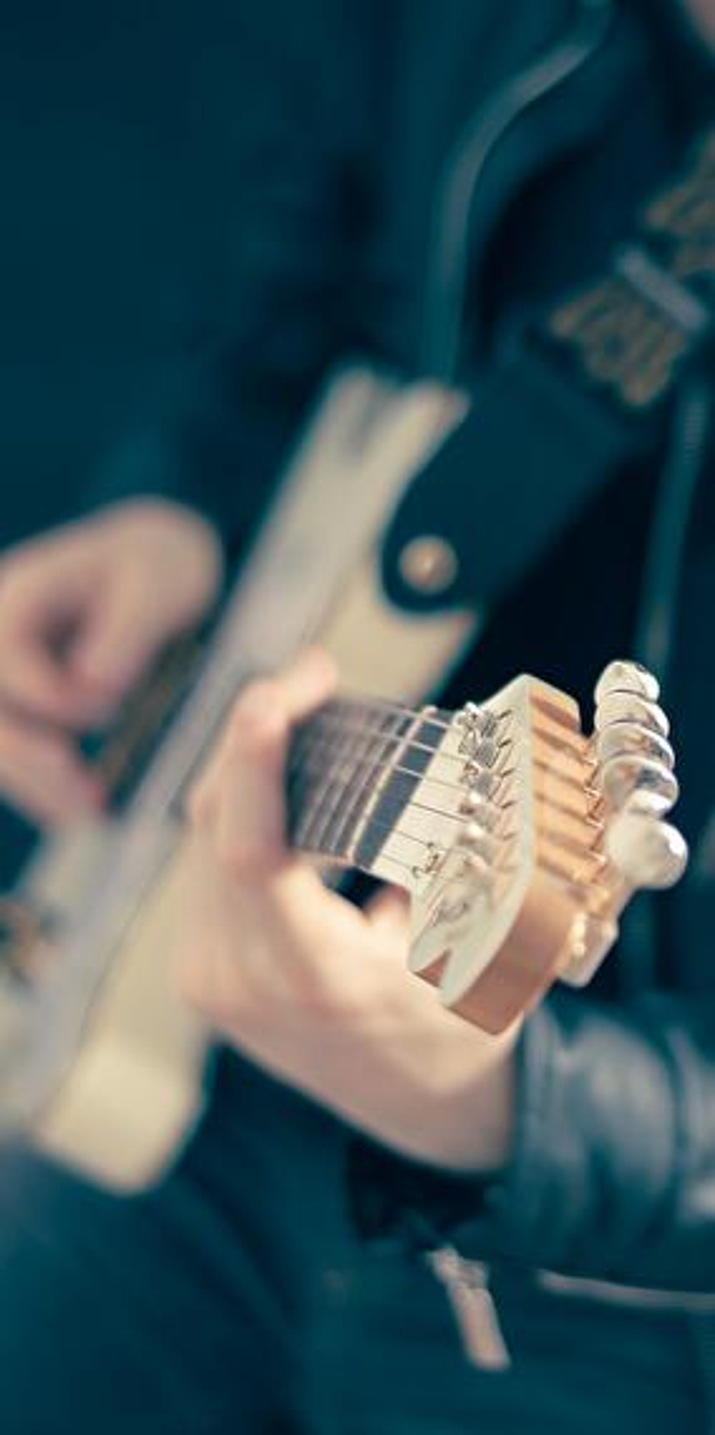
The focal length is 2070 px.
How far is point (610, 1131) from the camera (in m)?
0.61
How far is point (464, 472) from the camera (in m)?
0.74
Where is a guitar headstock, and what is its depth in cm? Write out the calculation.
Pixel: (540, 839)
Endpoints: (456, 1010), (625, 663)
Apparent size = √((625 − 456)² + (1010 − 663)²) = 386 px
Real size ≈ 8.8 cm
Depth = focal length × real size / apparent size = 2070 × 8.8 / 386 = 47.2 cm
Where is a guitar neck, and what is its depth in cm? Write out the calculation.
Pixel: (358, 776)
Endpoints: (315, 854), (399, 706)
Apparent size = √((399 − 315)² + (854 − 706)²) = 170 px
Real size ≈ 4.8 cm
Depth = focal length × real size / apparent size = 2070 × 4.8 / 170 = 58.4 cm
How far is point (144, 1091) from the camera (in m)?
0.80
